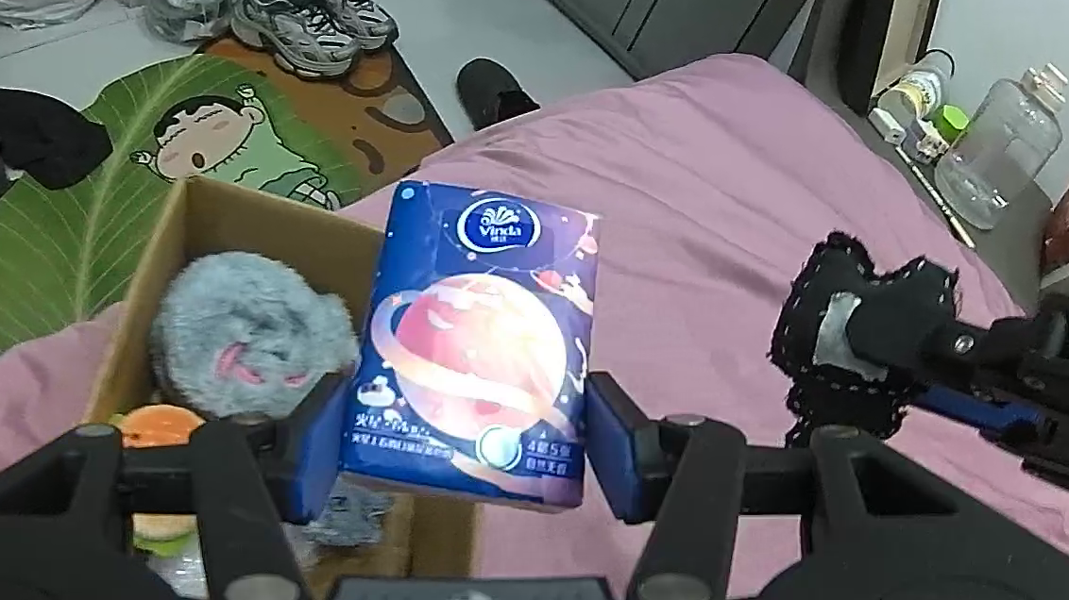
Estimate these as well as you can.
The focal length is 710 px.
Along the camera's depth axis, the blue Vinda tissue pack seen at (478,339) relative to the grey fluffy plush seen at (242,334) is closer.
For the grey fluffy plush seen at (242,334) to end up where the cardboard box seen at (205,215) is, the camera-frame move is 2.5 centimeters left, 5.0 centimeters up and 2.3 centimeters forward.
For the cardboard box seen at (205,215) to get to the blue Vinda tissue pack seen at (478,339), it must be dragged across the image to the right.
